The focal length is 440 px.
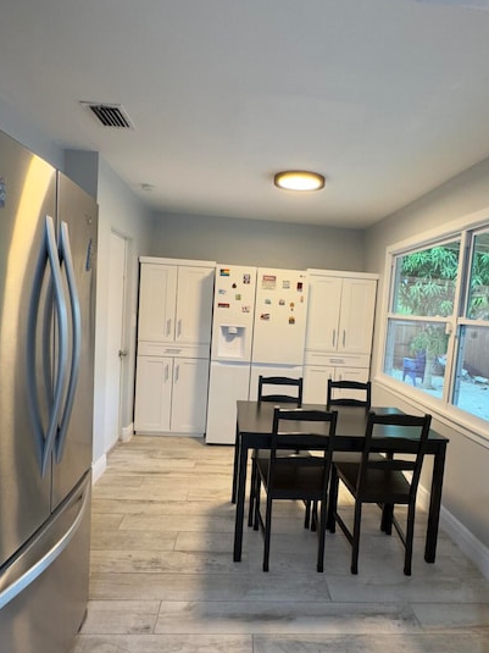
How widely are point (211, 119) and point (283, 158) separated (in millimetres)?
689

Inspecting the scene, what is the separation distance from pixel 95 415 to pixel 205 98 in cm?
249

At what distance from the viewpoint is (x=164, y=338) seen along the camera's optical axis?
4832mm

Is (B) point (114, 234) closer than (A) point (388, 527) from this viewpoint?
No

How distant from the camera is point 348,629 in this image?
2.01 metres

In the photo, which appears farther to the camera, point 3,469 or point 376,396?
point 376,396

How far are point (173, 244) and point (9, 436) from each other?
4244 millimetres

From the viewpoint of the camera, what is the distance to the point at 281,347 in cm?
476

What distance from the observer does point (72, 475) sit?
1.72 metres

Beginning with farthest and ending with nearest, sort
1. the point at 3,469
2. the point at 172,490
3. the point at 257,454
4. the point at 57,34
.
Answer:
the point at 172,490 > the point at 257,454 > the point at 57,34 > the point at 3,469

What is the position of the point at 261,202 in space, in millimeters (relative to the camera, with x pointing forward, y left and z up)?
(4365, -179, 1219)

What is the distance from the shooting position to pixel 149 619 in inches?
80.2

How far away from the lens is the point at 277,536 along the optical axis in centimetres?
288

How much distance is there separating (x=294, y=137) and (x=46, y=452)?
216 centimetres

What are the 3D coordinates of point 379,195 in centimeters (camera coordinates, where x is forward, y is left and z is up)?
(381, -119, 113)

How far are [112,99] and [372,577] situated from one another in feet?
9.73

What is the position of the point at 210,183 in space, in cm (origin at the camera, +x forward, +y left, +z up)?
(385, 28, 122)

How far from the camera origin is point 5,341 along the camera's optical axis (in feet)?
4.04

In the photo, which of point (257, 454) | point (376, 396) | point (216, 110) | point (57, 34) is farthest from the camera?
point (376, 396)

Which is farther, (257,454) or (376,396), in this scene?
(376,396)

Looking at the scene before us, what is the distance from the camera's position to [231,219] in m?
5.31

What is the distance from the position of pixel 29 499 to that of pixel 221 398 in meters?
3.40

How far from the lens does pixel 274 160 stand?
122 inches
